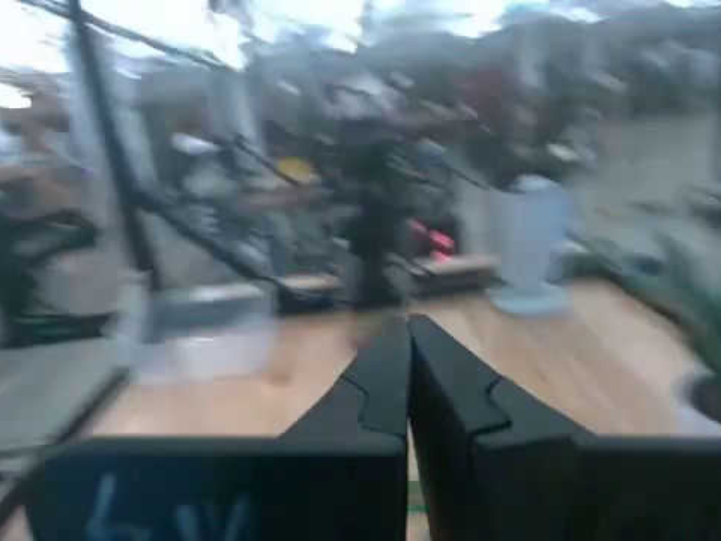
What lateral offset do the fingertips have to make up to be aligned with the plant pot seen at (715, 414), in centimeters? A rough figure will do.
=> Best guess: 24 centimeters to the right.
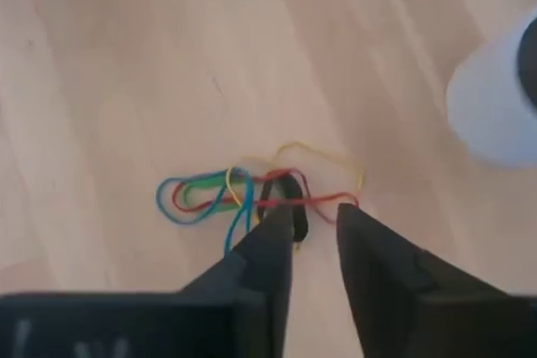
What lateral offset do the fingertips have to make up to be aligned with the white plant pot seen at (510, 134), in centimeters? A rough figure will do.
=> Best guess: 14 centimeters to the right.
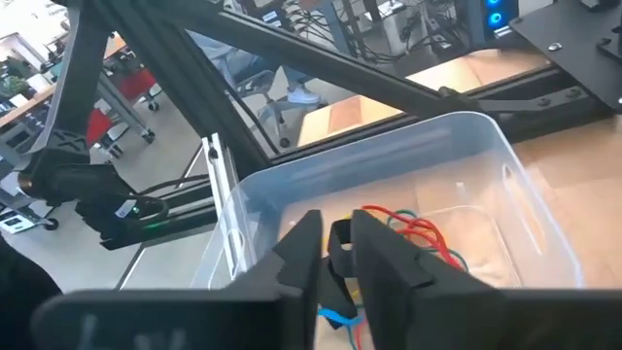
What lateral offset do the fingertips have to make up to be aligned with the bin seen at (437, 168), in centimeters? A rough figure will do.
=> Best guess: 10 centimeters to the right.
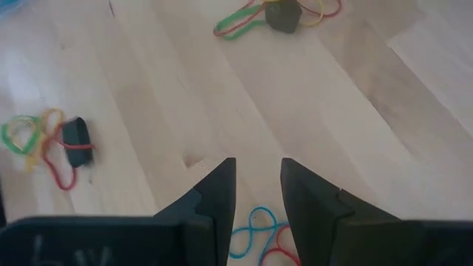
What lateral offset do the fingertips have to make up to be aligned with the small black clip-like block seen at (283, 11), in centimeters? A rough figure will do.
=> Best guess: 4 centimeters to the right.
